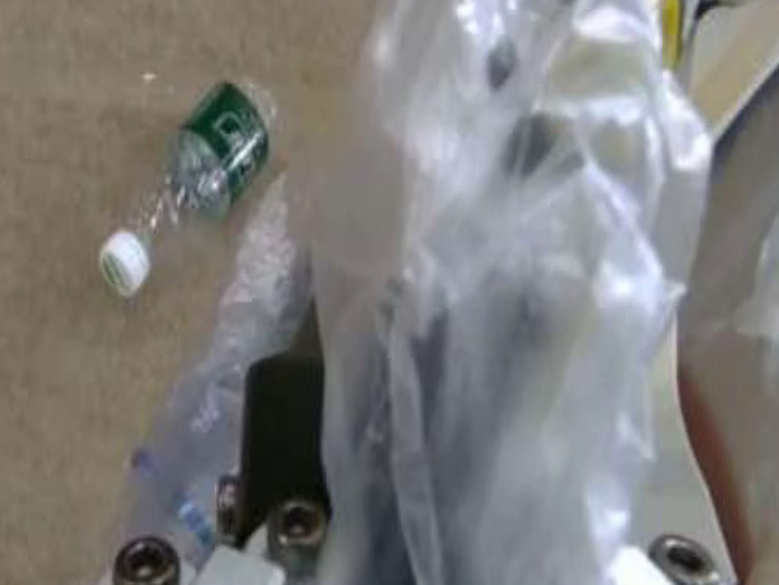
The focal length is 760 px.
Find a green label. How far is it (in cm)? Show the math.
Position in the image: (224, 122)
Endpoints: (212, 152), (261, 117)
Size in pixels = √((261 - 212)² + (152 - 117)²) = 60 px
Actual size ≈ 4.5 cm
Distance = focal length × actual size / size in pixels = 760 × 4.5 / 60 = 57.0 cm
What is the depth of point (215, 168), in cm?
55.7
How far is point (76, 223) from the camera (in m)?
0.53
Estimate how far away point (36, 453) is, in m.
0.47
